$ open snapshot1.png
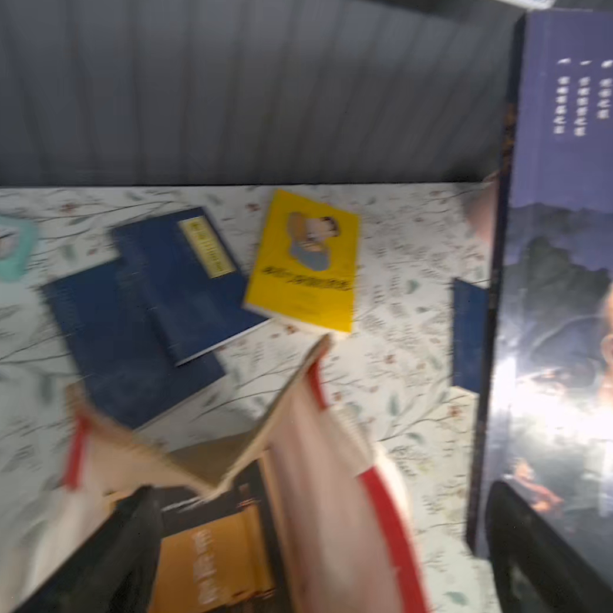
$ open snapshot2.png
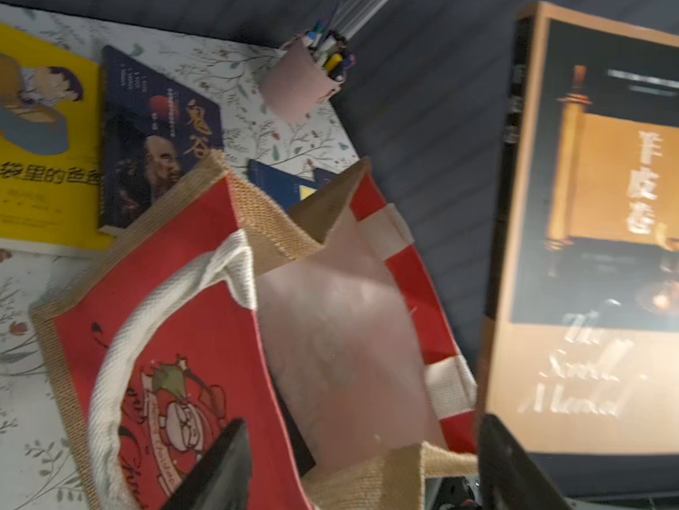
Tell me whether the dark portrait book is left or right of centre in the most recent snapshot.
Left

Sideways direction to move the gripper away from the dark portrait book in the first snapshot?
Right

